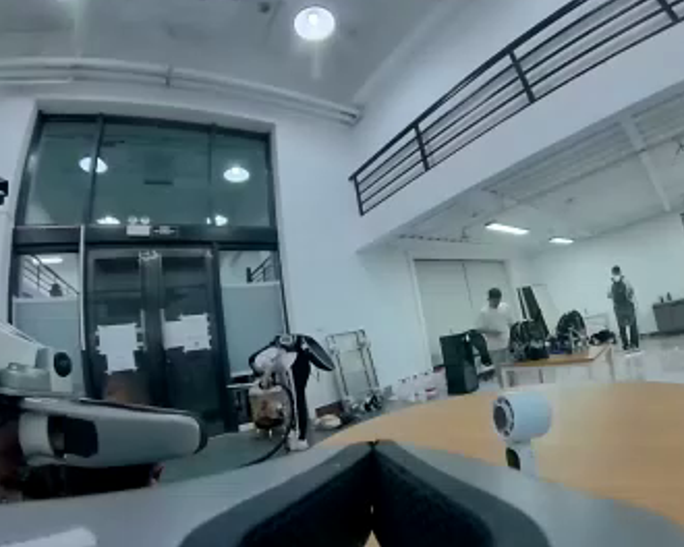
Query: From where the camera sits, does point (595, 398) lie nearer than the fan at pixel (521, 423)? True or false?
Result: false
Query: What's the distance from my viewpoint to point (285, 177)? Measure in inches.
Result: around 158.4 inches
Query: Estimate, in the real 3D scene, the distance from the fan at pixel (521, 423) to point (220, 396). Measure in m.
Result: around 3.674 meters
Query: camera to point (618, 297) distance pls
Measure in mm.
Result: around 3900 millimeters
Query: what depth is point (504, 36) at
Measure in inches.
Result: around 97.3 inches
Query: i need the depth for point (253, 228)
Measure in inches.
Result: around 155.7 inches
